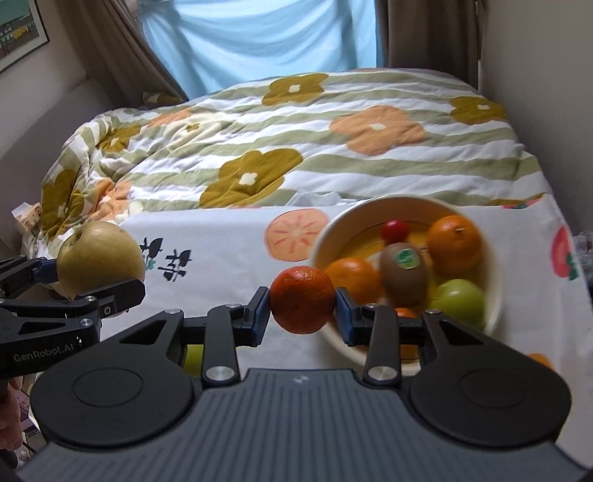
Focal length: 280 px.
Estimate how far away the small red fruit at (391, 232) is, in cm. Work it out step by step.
Actual span ≈ 3.3 cm
Edge pixels: (380, 235), (409, 228)
Apparent span = √((409 - 380)² + (235 - 228)²) = 30 px
Depth = focal length · actual span / apparent span = 280 · 3.3 / 30 = 30.8 cm
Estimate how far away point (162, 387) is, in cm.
4.8
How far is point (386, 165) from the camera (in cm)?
67.0
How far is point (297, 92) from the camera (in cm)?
103.1
